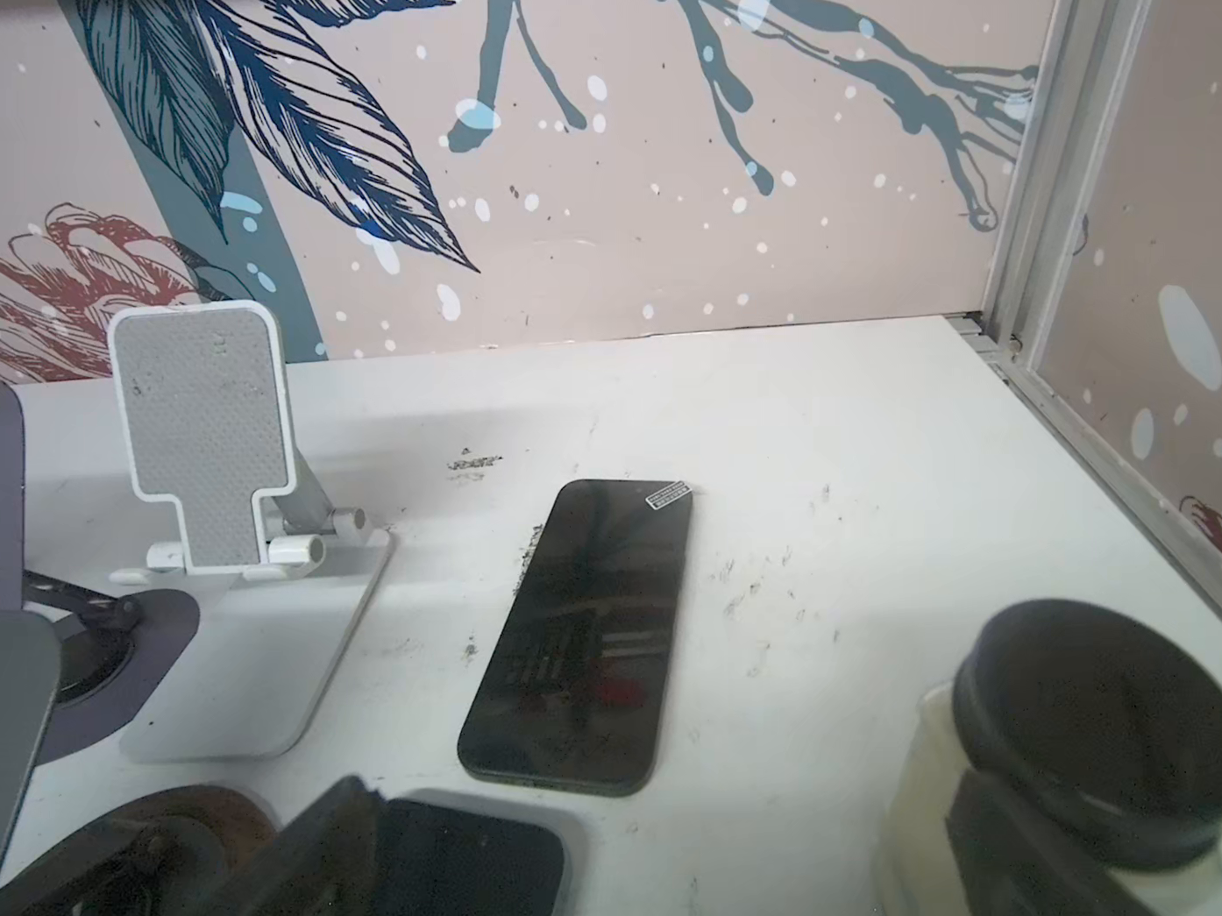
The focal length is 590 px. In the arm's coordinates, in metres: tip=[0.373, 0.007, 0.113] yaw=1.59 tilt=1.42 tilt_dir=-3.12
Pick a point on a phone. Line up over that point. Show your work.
Phone: at (564, 718)
Where the gripper would land: below the picture
Offset right in the picture ≈ -0.041 m
Offset up in the picture ≈ 0.079 m
Picture right, in the arm's axes = (cos(yaw), sin(yaw)) = (cos(1.59), sin(1.59)) = (-0.019, 1.000)
Picture up, in the arm's axes = (-sin(yaw), cos(yaw)) = (-1.000, -0.019)
Move = offset right × picture right + offset up × picture up = -0.041 × (-0.019, 1.000) + 0.079 × (-1.000, -0.019) = (-0.078, -0.043) m
Target = tip + move = (0.373, 0.007) + (-0.078, -0.043) = (0.295, -0.036) m
Distance to move = √((-0.078)² + (-0.043)²) = 0.089 m
Lined up before moving (within 0.02 m)? 0.089 ≥ 0.02, so no
